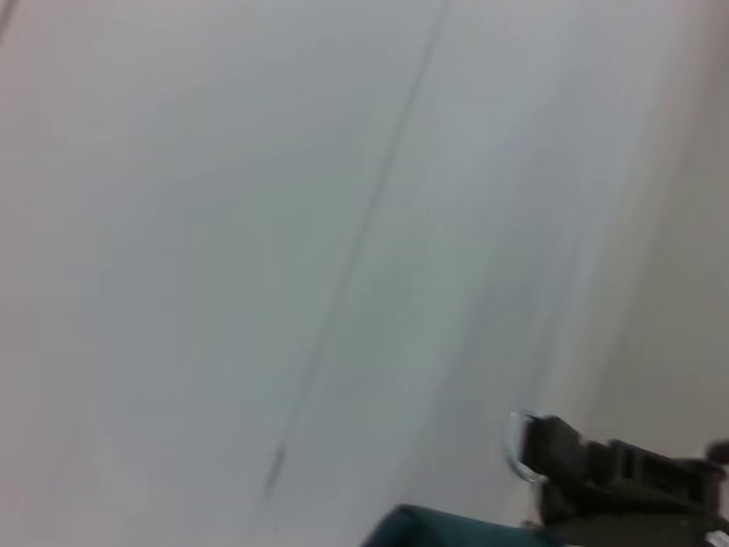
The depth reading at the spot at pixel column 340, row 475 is 0.780 metres.
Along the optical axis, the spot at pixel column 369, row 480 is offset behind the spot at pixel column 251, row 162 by 0.287 metres.
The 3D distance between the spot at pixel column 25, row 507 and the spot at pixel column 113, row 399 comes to 0.076 metres.
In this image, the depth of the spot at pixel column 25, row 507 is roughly 0.466 metres.
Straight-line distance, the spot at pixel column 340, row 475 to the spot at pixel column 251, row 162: 0.354 metres.
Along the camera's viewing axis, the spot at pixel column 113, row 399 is 0.501 metres out.
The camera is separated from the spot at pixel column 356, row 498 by 0.824 metres.
